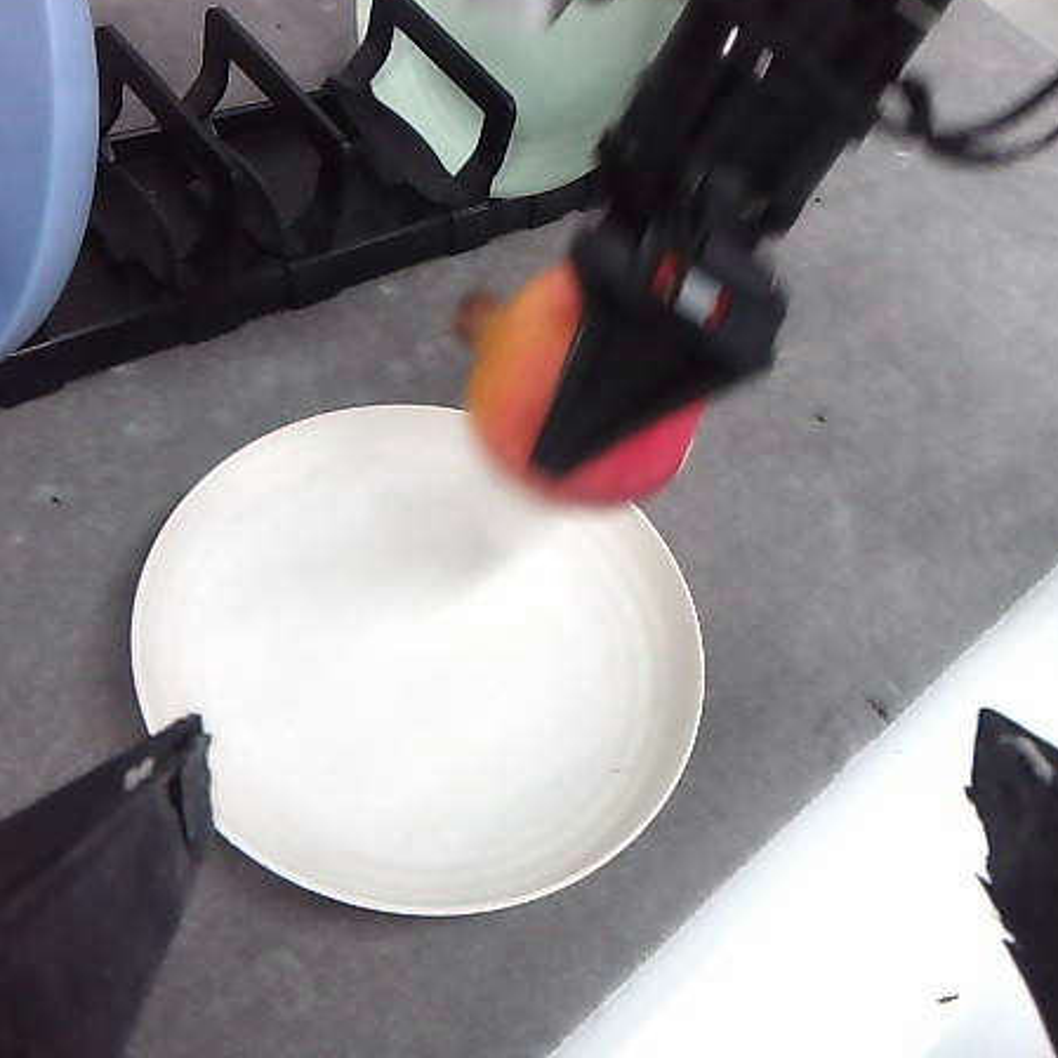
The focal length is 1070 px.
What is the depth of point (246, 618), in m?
0.39
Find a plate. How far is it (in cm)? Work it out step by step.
Location: (439, 670)
Endpoints: (163, 529), (660, 804)
Size in pixels = √((660 − 163)² + (804 − 529)²) = 568 px
Physical size ≈ 20.1 cm
Depth = focal length × physical size ÷ size in pixels = 1070 × 20.1 ÷ 568 = 37.9 cm
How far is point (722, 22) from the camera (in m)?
0.30
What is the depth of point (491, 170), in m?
0.52
